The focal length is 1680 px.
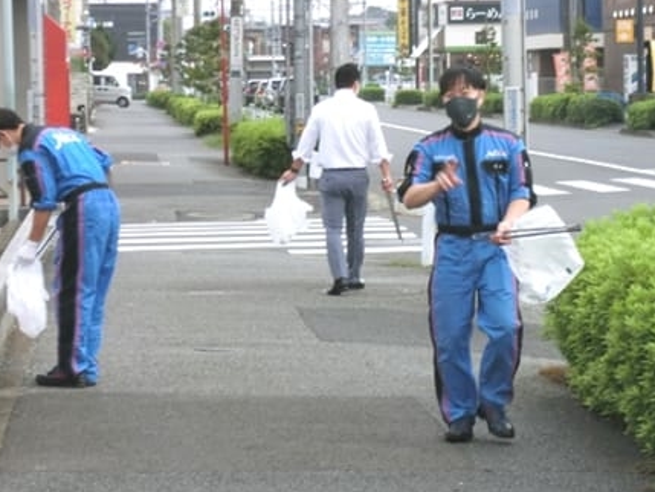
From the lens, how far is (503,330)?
7.62 meters

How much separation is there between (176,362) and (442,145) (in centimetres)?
300

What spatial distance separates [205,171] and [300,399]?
23.2 meters

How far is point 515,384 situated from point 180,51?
57.1m

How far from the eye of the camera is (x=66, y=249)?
902cm

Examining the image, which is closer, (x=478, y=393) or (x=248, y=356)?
(x=478, y=393)

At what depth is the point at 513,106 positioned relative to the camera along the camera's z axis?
13592mm

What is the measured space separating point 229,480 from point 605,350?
201 centimetres

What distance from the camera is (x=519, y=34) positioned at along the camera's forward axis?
1373 centimetres

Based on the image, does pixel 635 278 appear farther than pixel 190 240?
No

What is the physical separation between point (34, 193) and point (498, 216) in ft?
8.66

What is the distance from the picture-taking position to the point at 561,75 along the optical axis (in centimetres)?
6825

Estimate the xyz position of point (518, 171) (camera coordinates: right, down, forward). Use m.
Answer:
(0.87, -0.34, 7.62)

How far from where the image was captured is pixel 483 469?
7259 millimetres

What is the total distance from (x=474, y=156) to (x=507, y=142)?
0.61 feet

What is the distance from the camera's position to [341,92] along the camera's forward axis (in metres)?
13.4

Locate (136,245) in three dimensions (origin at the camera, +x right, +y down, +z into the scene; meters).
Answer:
(-2.13, -0.01, 18.77)

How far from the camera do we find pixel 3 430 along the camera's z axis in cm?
800

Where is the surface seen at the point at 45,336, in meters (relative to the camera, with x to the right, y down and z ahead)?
(-1.84, 0.59, 10.95)

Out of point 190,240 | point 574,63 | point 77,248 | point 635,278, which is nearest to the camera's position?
point 635,278

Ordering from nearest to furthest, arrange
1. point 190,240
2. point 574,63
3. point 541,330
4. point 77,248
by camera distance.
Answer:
point 77,248, point 541,330, point 190,240, point 574,63

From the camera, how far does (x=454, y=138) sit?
25.2 feet

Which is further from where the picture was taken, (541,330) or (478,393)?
(541,330)
